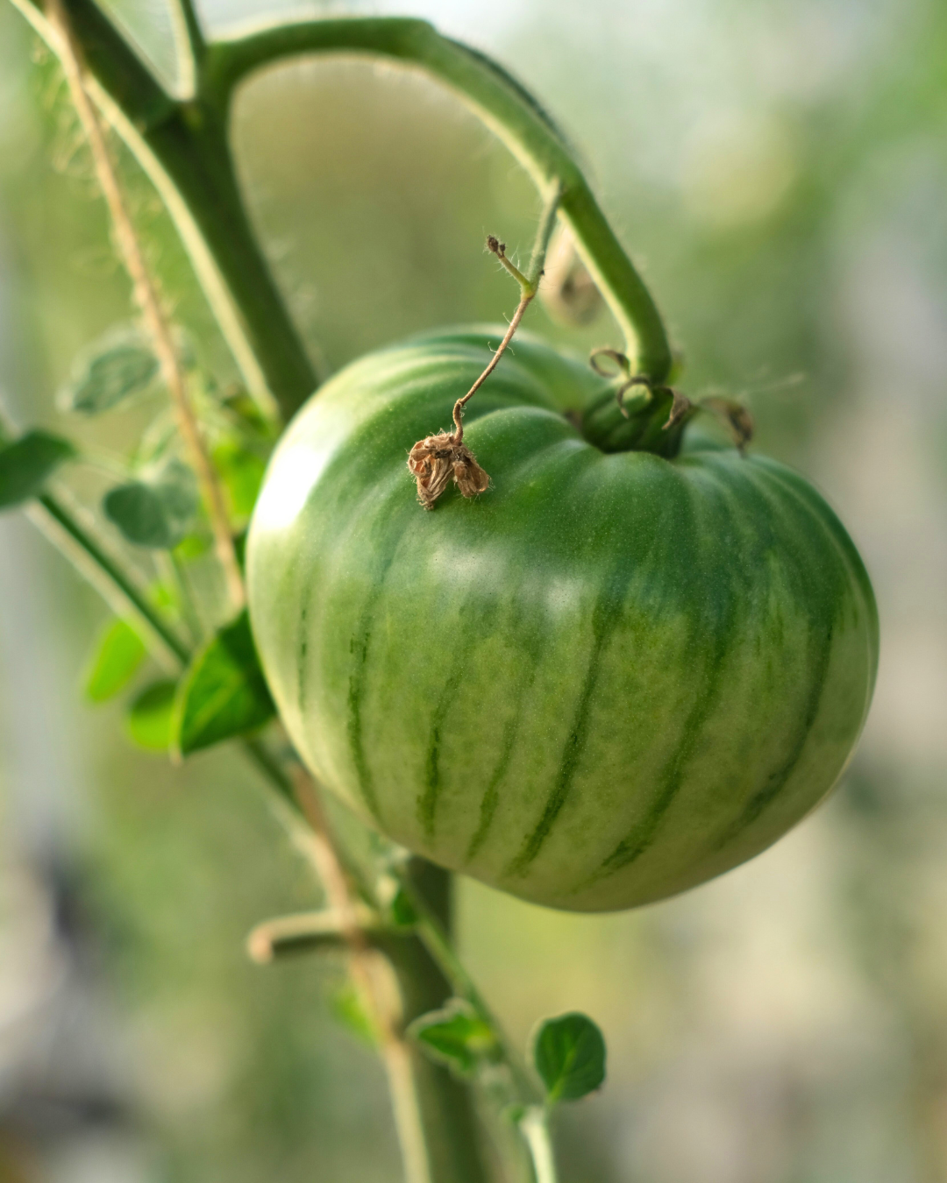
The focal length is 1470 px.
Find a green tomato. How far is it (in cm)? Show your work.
Position in the image: (555, 628)
Edge pixels: (262, 496), (844, 766)
Apparent size = √((844 - 262)² + (766 - 496)²) = 642 px
Physical size ≈ 8.0 cm
Distance from the camera = focal length · physical size / apparent size = 1470 · 8.0 / 642 = 18.3 cm
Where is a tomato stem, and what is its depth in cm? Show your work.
Position in the image: (494, 112)
Edge pixels: (256, 24), (668, 343)
Apparent size = √((668 - 256)² + (343 - 24)²) = 521 px
Physical size ≈ 6.7 cm
Distance from the camera = focal length · physical size / apparent size = 1470 · 6.7 / 521 = 18.9 cm
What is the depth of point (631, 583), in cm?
17.8
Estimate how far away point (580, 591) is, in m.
0.177
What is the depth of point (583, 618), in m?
0.176
